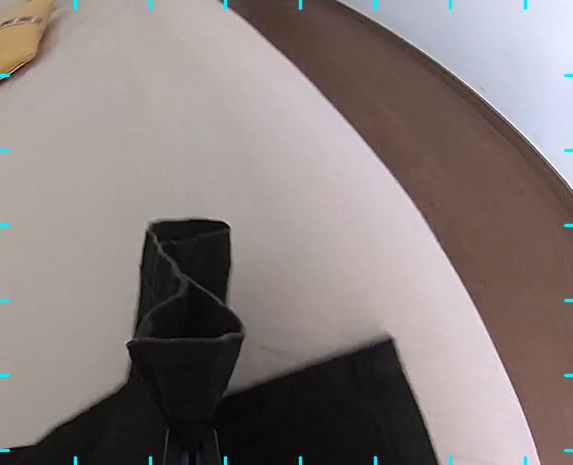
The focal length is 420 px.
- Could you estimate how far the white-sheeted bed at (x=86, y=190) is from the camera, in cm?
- about 41.8cm
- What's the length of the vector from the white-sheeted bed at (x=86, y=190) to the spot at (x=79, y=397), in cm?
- about 24.5cm
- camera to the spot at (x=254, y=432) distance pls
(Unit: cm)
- about 20.5cm
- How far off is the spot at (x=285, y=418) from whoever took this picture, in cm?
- about 21.0cm
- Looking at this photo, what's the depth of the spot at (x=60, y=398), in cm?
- about 26.1cm
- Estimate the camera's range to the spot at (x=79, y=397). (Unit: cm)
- about 25.9cm
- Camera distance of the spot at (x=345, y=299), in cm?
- about 27.9cm
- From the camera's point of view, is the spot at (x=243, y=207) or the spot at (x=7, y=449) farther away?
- the spot at (x=243, y=207)
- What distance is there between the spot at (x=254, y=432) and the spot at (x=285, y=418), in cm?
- about 1.9cm
